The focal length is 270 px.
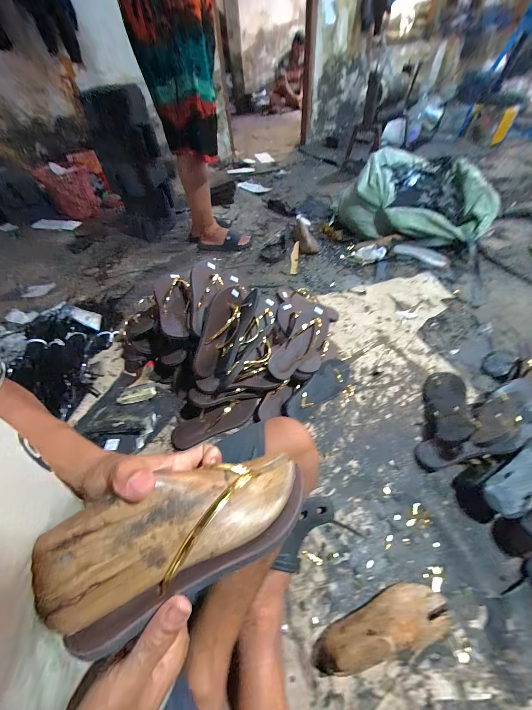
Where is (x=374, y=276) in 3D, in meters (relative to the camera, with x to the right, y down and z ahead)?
(0.451, -0.325, 1.107)

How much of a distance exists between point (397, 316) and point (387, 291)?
0.128 meters

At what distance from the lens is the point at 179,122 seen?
3.398 ft

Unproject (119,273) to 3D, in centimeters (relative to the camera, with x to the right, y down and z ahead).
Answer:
(-67.0, -37.3, 121.3)

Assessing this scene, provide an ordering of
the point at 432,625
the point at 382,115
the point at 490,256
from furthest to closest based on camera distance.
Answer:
the point at 382,115
the point at 490,256
the point at 432,625

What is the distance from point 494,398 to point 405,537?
0.410 meters

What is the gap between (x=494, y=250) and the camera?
114.5 cm

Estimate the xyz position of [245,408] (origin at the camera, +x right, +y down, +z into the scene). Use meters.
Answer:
(-0.053, 0.140, 0.700)

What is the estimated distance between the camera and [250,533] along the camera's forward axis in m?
0.242

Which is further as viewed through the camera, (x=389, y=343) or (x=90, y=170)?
(x=90, y=170)

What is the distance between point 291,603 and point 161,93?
1.468 metres

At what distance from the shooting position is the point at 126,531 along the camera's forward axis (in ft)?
0.691

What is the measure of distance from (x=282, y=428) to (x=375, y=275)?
35.95 inches

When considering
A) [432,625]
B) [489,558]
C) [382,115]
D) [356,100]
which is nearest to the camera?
[432,625]

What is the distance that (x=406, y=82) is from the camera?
1.598 metres

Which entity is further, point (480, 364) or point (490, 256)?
point (490, 256)

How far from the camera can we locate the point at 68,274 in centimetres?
128.1

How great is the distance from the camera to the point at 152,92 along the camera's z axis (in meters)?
0.933

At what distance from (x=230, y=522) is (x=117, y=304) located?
3.493ft

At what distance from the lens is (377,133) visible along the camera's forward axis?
75.44 inches

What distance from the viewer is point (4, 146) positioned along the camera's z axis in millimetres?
1706

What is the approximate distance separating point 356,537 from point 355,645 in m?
0.162

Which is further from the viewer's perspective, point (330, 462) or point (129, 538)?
point (330, 462)
